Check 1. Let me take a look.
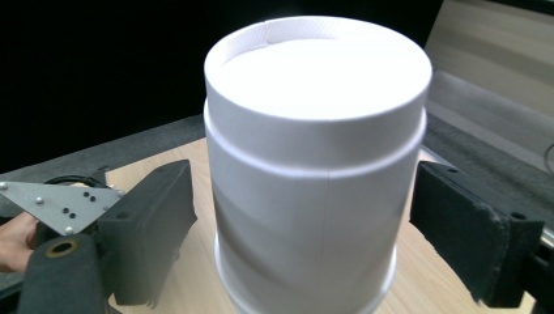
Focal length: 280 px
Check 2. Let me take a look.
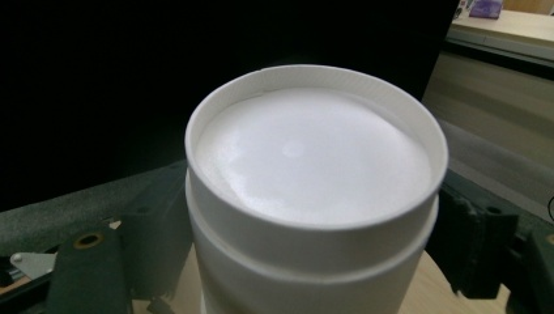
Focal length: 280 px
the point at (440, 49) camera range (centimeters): 116.3
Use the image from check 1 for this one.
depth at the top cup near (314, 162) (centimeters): 6.9
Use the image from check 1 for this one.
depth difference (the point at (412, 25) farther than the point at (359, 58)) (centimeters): 112.2
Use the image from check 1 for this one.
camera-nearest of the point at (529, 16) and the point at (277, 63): point at (277, 63)
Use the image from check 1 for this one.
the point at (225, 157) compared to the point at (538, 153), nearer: point at (225, 157)
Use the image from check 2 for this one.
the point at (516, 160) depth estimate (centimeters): 166.0
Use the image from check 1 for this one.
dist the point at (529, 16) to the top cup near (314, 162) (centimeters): 163.2
